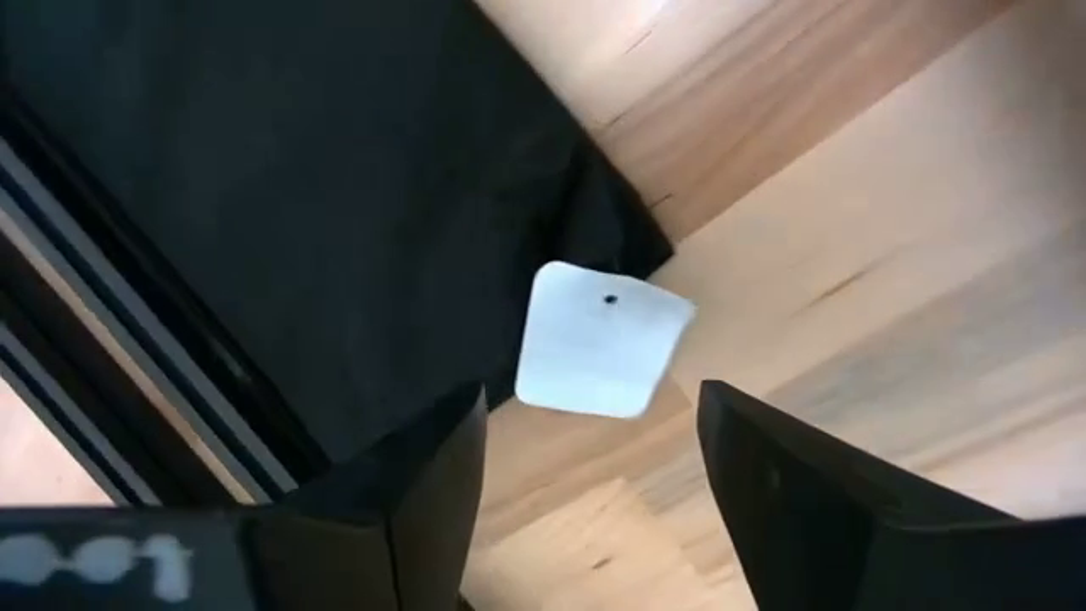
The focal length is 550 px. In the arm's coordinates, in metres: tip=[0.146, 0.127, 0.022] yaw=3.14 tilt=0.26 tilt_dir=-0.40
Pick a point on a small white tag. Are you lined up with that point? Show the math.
Small white tag: at (598, 341)
Spot straight below the gripper: (616, 359)
Error right in the image ≈ -0.004 m
Error up in the image ≈ 0.004 m
Image right, in the arm's axes = (cos(yaw), sin(yaw)) = (cos(3.14), sin(3.14)) = (-1.000, 0.002)
Image up, in the arm's axes = (-sin(yaw), cos(yaw)) = (-0.002, -1.000)
Move = error right * image right + error up * image up = -0.004 * (-1.000, 0.002) + 0.004 * (-0.002, -1.000) = (0.004, -0.004) m
New position = tip + move = (0.146, 0.127) + (0.004, -0.004) = (0.150, 0.123) m
Distance to move = sqrt(0.004^2 + (-0.004)^2) = 0.006 m
Lined up (within 0.02 m)? 0.006 < 0.02, so yes
